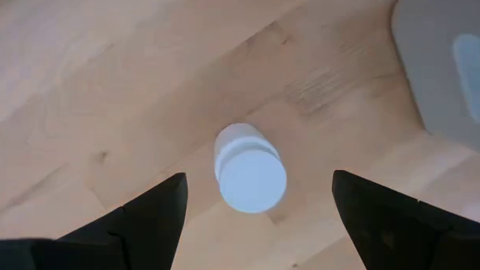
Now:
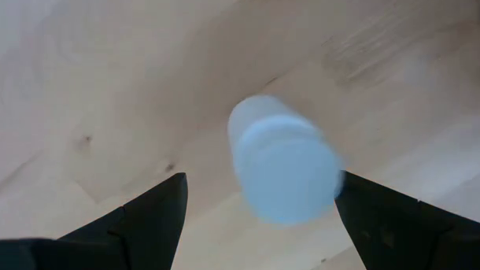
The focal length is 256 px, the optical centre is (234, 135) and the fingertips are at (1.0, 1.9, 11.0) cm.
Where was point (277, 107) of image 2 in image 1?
[250, 131]
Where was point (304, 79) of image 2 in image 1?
[274, 113]
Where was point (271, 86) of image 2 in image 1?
[250, 116]
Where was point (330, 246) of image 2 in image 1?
[300, 251]
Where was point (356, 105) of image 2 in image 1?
[315, 133]
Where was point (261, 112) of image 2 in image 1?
[238, 134]
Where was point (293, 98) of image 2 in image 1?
[265, 127]
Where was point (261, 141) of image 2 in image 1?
[233, 152]
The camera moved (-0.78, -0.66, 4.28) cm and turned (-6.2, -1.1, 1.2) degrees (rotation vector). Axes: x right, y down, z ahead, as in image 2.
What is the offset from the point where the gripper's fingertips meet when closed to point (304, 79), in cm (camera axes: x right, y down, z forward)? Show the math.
In image 1: (274, 113)
Lens distortion: small
With the camera's turn undone = (274, 113) rotated by (6.2, 1.1, -1.2) degrees = (279, 84)
Disparity in x = 279 - 304 = -25 px
Pixels from centre = 279 - 234 = 45 px
Depth = (focal length * move right - pixels from centre * move ahead) / disparity = (256 * (-0.78) - 45 * 4.28) / (-25) = (-199.68 - 192.6) / (-25) = -392.28 / (-25) = 15.7 cm
Right of the camera = (x - centre x) * depth / focal length = (304 - 234) * 15.7 / 256 = 4.3 cm
Down from the camera = (y - centre y) * depth / focal length = (79 - 135) * 15.7 / 256 = -3.4 cm
Offset = (right, down, depth) - fingertips = (4.3, -3.4, 15.7) - (1.0, 1.9, 11.0) = (3.3, -5.3, 4.7) cm
Between the fingers? no
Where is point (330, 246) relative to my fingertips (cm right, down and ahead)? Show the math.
In image 1: (300, 251)
Lens distortion: small
With the camera's turn undone = (300, 251) rotated by (6.2, 1.1, -1.2) degrees = (304, 218)
Disparity in y = 218 - 246 = -28 px
Pixels from centre = 218 - 135 = 83 px
Depth = (focal length * move down - pixels from centre * move ahead) / disparity = (256 * (-0.66) - 83 * 4.28) / (-28) = (-168.96 - 355.24) / (-28) = -524.2 / (-28) = 18.7 cm
Right of the camera: about 7.0 cm
Down from the camera: about 8.3 cm
Offset = (right, down, depth) - fingertips = (7.0, 8.3, 18.7) - (1.0, 1.9, 11.0) = (6.0, 6.4, 7.7) cm
Between the fingers? no
